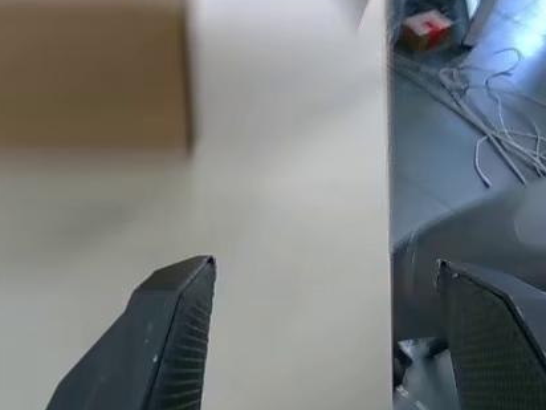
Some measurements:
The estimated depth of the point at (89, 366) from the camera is 6.6 cm.
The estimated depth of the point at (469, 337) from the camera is 8.7 cm.
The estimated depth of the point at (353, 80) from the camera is 22.9 cm.
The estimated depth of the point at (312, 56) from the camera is 23.6 cm.
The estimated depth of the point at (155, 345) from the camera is 6.7 cm.
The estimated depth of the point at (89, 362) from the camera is 6.7 cm.
